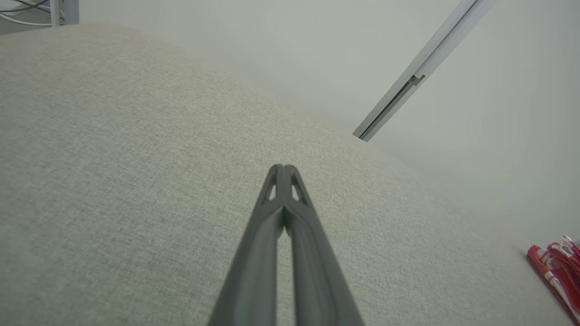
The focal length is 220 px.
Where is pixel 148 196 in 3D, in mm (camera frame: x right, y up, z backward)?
(-103, -31, -159)

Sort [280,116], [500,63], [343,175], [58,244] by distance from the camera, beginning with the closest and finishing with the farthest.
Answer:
[58,244] < [343,175] < [280,116] < [500,63]

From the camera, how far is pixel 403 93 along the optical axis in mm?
685

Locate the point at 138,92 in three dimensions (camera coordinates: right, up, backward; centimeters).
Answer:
(-16.6, 6.7, -23.9)

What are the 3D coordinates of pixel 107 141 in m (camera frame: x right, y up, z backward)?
(-0.150, 0.010, -0.177)

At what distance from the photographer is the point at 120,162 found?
0.169m

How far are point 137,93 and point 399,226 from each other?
341 mm

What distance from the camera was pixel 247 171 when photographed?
22.0 centimetres

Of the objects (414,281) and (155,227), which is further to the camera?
(414,281)

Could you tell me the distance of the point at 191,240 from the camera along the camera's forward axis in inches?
5.94

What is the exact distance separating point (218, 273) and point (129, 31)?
422mm

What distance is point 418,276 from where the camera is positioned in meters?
0.225

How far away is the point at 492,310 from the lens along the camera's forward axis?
9.39 inches

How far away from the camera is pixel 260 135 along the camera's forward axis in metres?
0.279

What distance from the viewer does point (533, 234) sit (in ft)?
2.950

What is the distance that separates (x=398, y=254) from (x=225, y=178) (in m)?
0.196

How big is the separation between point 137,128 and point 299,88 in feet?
1.863

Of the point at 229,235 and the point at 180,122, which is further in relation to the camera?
the point at 180,122

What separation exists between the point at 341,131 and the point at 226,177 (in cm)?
28.4

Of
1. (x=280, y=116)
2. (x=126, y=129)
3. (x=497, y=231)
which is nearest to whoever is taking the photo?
(x=126, y=129)

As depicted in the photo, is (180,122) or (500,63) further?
(500,63)

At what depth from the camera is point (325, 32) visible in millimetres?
615

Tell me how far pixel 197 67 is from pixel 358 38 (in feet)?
1.509
